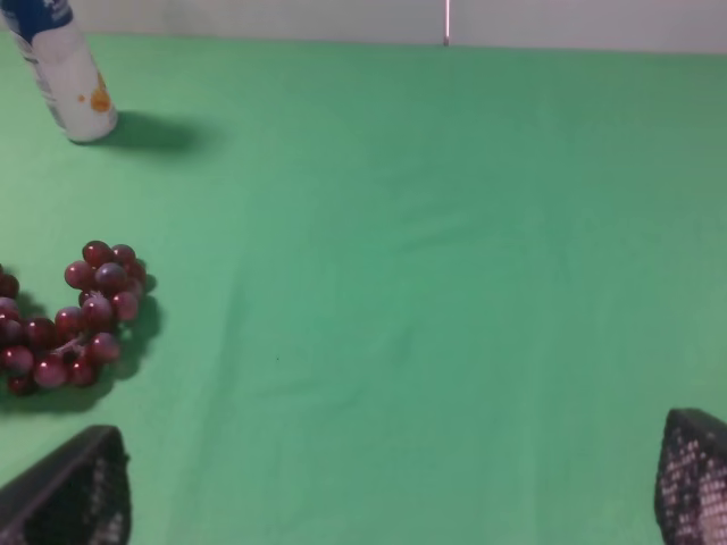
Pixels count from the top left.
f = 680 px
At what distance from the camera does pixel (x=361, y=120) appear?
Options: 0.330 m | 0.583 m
0.583 m
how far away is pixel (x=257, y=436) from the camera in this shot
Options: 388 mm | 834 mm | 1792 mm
388 mm
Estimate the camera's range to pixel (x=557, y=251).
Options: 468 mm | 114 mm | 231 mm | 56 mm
468 mm
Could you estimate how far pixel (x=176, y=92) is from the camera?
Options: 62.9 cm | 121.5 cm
62.9 cm
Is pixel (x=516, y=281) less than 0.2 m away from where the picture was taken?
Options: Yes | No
No
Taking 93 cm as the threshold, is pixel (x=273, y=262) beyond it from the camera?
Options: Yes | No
No
